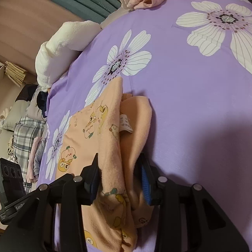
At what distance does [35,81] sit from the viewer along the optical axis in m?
1.272

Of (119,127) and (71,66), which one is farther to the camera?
(71,66)

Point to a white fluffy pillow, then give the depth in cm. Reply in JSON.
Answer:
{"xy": [63, 44], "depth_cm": 32.6}

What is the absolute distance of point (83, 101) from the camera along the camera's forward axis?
0.330 metres

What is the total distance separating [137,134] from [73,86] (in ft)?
1.522

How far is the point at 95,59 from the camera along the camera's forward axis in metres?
0.379

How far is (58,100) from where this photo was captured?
1.704 feet

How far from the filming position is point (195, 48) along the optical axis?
11.7cm

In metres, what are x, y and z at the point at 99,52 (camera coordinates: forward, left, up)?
(0.366, 0.094, 0.271)

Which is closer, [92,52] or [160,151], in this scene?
[160,151]

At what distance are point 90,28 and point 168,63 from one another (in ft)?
1.299

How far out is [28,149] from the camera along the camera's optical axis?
2.189 ft

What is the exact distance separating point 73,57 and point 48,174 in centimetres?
50.2

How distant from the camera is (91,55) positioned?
38.5 cm

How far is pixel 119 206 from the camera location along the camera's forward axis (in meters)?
0.076

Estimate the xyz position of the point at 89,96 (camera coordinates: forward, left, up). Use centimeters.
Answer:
(31.3, 10.1, 8.3)

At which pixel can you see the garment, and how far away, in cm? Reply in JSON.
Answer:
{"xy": [82, 139], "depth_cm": 18.3}

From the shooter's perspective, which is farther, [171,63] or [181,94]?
[171,63]

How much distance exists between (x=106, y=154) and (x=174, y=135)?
0.209ft
